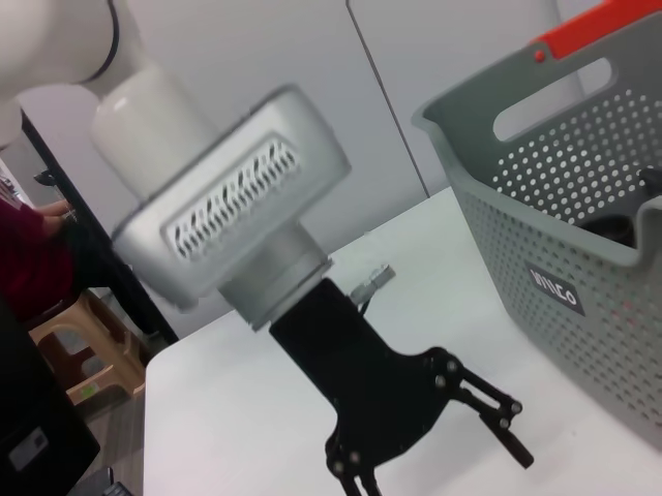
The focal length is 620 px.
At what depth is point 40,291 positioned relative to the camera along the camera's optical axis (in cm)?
214.6

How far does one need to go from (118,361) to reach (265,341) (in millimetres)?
1691

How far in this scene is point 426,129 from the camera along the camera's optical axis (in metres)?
0.428

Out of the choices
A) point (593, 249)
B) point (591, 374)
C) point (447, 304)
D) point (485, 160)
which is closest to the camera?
point (593, 249)

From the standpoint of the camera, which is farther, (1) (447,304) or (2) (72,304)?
(2) (72,304)

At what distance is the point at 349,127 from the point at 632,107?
1.135 feet

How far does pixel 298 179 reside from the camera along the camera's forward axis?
291 mm

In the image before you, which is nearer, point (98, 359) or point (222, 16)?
point (222, 16)

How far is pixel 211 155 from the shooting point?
0.955 feet

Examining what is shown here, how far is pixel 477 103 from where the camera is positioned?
49.1 centimetres

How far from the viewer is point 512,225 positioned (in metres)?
0.370

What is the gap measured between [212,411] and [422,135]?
0.428 meters

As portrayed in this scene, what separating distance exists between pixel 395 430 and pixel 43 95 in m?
0.580

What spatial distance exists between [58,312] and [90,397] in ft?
1.303

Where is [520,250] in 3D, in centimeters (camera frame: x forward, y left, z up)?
(38.1, -11.1, 0.1)

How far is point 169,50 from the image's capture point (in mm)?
709

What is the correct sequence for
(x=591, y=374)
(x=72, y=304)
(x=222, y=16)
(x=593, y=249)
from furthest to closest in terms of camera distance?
1. (x=72, y=304)
2. (x=222, y=16)
3. (x=591, y=374)
4. (x=593, y=249)

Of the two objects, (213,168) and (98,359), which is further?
(98,359)

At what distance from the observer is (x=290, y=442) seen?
1.710ft

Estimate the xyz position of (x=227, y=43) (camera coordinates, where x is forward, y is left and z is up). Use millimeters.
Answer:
(718, 125, 237)

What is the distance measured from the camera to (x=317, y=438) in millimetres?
509

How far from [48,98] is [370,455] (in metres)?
0.575

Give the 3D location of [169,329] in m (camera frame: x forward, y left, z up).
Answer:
(0.860, 0.230, -0.106)
